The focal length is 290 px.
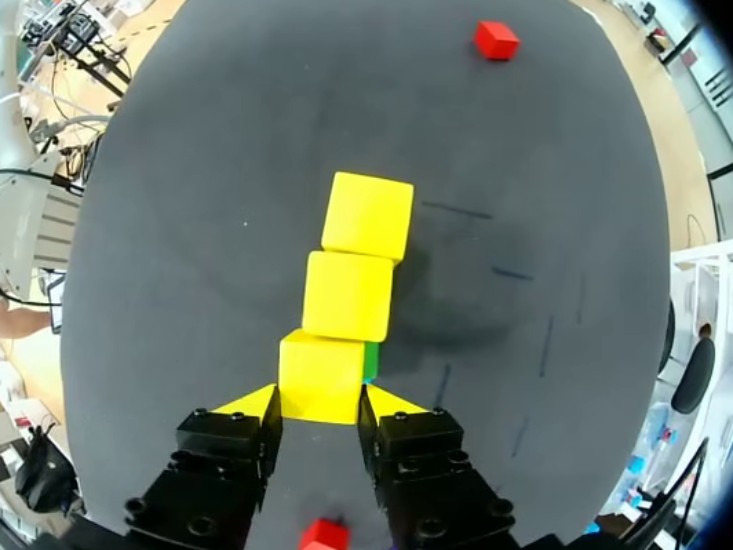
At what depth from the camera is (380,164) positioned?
198mm

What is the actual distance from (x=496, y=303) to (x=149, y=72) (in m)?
0.43

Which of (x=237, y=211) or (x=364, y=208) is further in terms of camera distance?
(x=237, y=211)

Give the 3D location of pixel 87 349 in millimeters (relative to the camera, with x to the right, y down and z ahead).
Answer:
(-274, 75, 182)

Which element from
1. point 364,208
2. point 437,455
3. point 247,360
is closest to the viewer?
point 437,455

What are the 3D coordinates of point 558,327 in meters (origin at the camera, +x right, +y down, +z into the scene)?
(0.155, 0.040, 0.193)

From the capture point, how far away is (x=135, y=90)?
0.20 m

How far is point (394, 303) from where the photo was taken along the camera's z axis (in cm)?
19.2

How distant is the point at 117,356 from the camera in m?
0.18

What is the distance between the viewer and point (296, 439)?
0.18 meters

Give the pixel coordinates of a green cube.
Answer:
(372,361)

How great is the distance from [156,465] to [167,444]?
38 mm

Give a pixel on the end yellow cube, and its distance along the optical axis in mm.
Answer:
(323, 377), 94 mm

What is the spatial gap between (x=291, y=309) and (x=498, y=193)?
0.17 meters

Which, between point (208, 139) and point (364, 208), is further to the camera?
point (208, 139)

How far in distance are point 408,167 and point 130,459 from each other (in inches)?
14.75

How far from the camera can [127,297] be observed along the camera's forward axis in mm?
187

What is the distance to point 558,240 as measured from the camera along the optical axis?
0.20 m

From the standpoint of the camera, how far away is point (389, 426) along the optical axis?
0.07 meters
